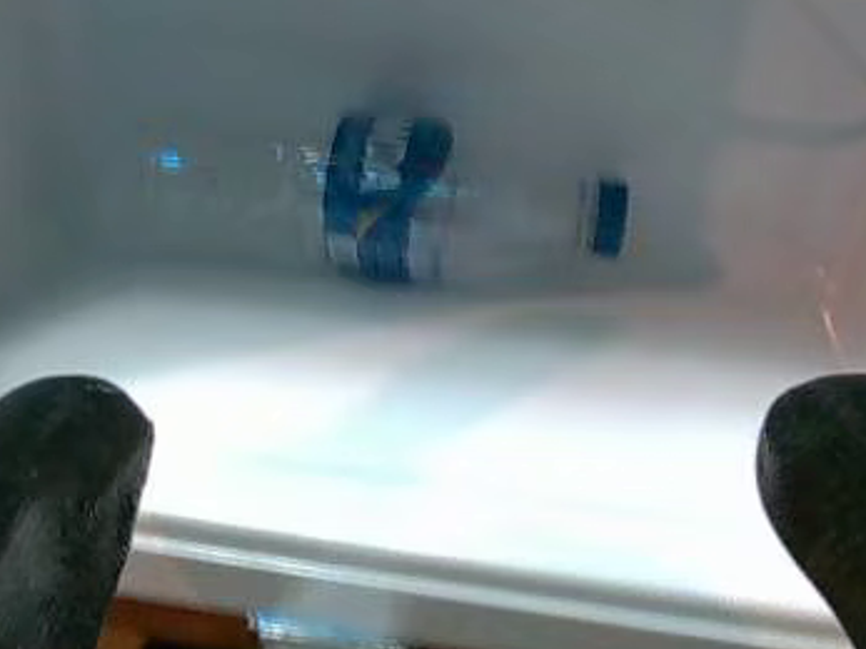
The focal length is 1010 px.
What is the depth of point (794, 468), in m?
0.095
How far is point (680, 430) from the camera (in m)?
0.328
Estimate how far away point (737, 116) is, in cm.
37.4
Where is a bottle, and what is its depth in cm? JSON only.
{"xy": [403, 220], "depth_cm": 37.9}
